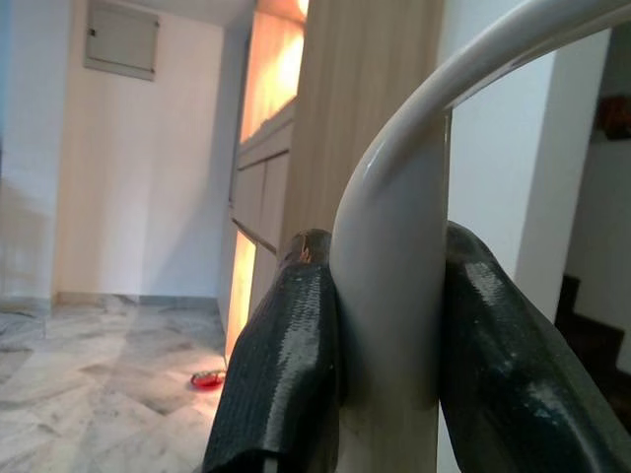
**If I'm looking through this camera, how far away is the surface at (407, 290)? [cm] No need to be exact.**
7cm

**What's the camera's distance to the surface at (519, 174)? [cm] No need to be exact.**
89cm

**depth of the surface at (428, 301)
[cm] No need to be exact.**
7cm

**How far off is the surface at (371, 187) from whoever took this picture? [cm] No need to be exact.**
7cm

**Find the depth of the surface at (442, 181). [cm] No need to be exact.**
7cm

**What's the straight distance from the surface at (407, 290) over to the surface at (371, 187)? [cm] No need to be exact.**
2cm

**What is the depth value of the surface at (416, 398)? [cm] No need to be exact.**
7cm

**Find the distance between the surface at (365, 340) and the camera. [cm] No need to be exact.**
7cm

